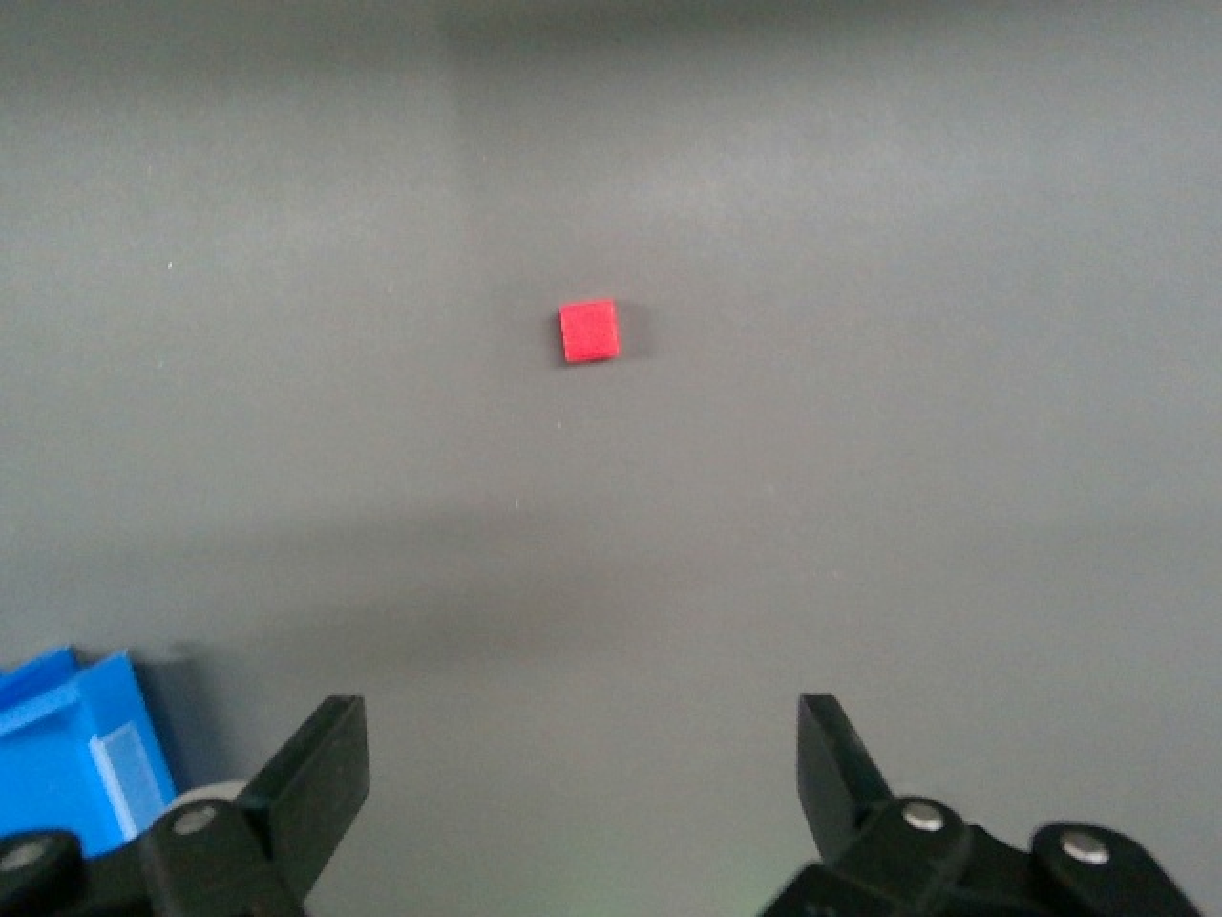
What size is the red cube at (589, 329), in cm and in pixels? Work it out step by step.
Physical span ≈ 4.0 cm
Edges: (586, 302), (593, 360)
Span in pixels = √((593 − 586)² + (360 − 302)²) = 58 px
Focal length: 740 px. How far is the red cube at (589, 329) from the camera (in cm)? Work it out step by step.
Distance = focal length × physical span ÷ span in pixels = 740 × 4.0 ÷ 58 = 51.0 cm
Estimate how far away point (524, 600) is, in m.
0.562
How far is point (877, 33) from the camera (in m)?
0.482
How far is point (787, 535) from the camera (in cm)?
55.5
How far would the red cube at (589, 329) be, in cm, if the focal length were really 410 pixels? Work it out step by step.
Distance = focal length × physical span ÷ span in pixels = 410 × 4.0 ÷ 58 = 28.3 cm
